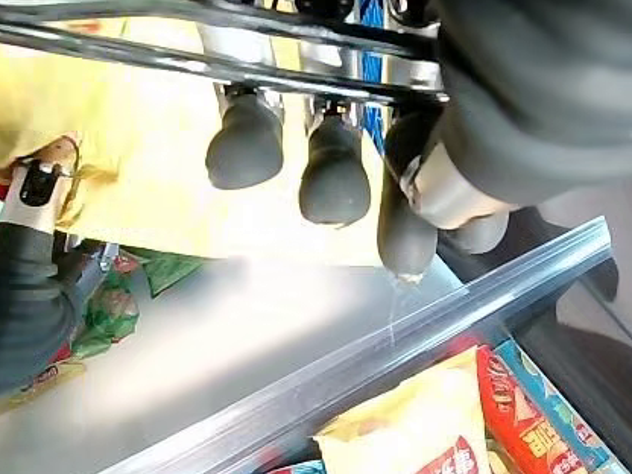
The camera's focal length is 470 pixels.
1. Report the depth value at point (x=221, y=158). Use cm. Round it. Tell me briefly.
In this image, the depth of point (x=221, y=158) is roughly 11 cm.
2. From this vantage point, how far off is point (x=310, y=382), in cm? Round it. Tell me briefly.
Looking through the camera, point (x=310, y=382) is about 40 cm away.
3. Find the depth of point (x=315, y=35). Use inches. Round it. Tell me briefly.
The distance between the lens and point (x=315, y=35) is 4 in.
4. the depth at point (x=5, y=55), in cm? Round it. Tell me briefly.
The camera sees point (x=5, y=55) at a depth of 18 cm.
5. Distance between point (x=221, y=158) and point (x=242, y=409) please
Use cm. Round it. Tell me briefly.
The real-world distance between point (x=221, y=158) and point (x=242, y=409) is approximately 31 cm.
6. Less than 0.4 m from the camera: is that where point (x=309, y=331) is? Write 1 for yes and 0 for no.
0
